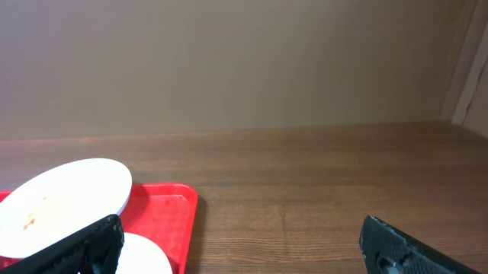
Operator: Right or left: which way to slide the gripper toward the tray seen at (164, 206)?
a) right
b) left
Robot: b)
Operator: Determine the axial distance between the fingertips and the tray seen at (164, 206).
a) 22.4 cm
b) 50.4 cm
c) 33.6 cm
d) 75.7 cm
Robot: a)
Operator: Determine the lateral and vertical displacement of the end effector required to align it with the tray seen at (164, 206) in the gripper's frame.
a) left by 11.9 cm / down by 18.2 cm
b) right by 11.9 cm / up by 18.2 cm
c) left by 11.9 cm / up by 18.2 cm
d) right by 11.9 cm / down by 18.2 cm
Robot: a)
